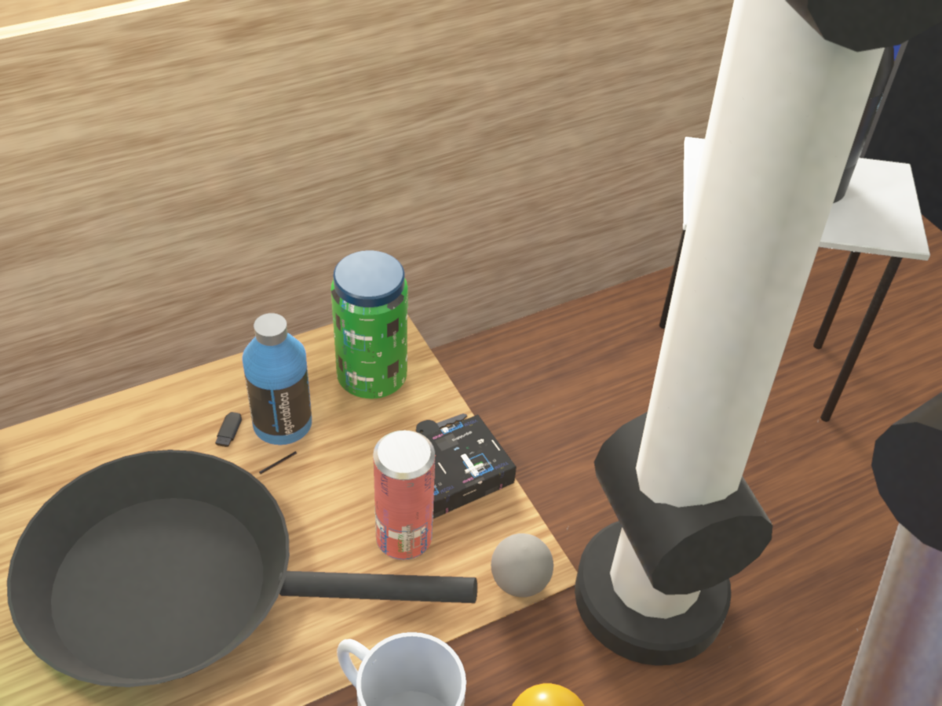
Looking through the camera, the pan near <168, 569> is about 99.6 cm away.
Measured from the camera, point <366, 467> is 109.0 cm away.
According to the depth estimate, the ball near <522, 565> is 96.0 cm from the camera.
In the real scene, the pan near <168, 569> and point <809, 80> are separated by 71.4 cm, point to point.
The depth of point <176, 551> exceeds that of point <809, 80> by 45.9 cm.
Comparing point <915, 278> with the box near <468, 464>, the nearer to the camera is the box near <468, 464>.
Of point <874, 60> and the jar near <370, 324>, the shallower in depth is point <874, 60>.
